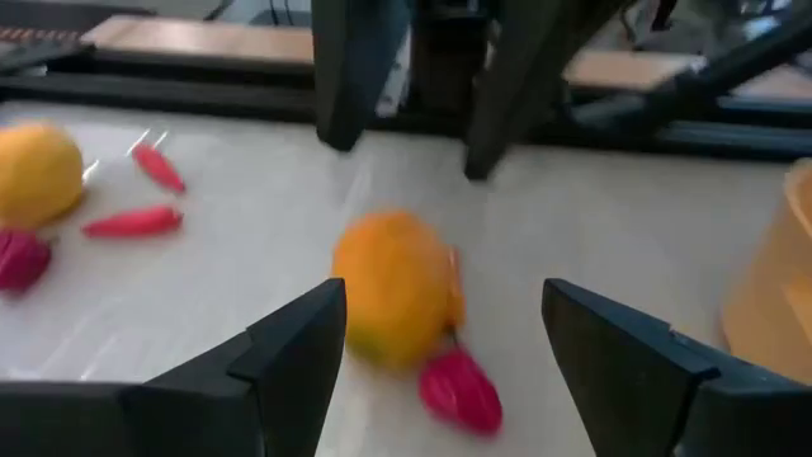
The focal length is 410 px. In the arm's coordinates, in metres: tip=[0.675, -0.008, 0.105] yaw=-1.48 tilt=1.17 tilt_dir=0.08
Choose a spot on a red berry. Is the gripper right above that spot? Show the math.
Red berry: at (459, 389)
Going straight down, the gripper lands at: (430, 431)
Offset right in the image: about 0.011 m
Offset up in the image: about 0.011 m
Image right, in the arm's axes = (cos(yaw), sin(yaw)) = (cos(-1.48), sin(-1.48)) = (0.091, -0.996)
Image up, in the arm's axes = (-sin(yaw), cos(yaw)) = (0.996, 0.091)
Move = offset right * image right + offset up * image up = 0.011 * (0.091, -0.996) + 0.011 * (0.996, 0.091) = (0.012, -0.010) m
Goal = tip + move = (0.675, -0.008) + (0.012, -0.010) = (0.687, -0.018) m
Length of the move = sqrt(0.012^2 + (-0.010)^2) = 0.016 m
Lined up (within 0.02 m)? 0.016 < 0.02, so yes
